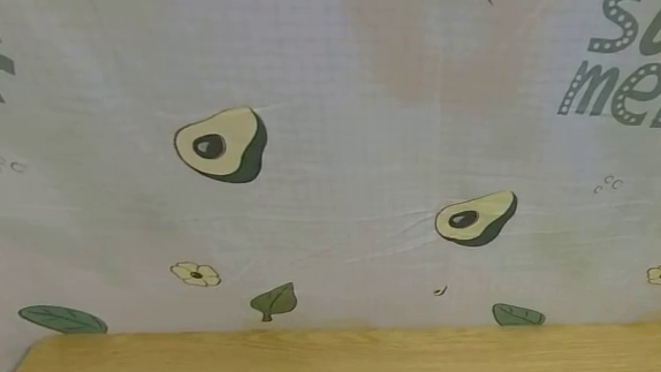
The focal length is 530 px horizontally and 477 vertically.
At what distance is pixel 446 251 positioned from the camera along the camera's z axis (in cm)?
64.4

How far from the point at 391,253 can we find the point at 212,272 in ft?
0.744

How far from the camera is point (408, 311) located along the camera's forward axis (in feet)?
2.432

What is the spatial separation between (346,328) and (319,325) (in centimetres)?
4.0

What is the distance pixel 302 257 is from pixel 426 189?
0.640 feet

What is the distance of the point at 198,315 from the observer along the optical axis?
0.789 m

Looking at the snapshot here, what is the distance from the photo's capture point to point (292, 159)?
0.564 m

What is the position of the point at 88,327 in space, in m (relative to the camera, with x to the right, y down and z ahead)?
(-0.335, 0.227, 0.832)

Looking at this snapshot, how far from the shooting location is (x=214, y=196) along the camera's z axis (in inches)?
24.16

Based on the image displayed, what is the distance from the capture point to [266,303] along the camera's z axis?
0.748m

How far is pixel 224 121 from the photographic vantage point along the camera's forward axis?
0.540 m

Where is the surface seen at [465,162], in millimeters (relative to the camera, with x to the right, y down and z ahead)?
(138, -30, 546)

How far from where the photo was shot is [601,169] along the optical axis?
535 mm

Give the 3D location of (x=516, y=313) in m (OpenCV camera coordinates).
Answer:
(0.270, 0.206, 0.729)

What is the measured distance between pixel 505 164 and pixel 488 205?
6.1cm

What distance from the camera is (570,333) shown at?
733mm
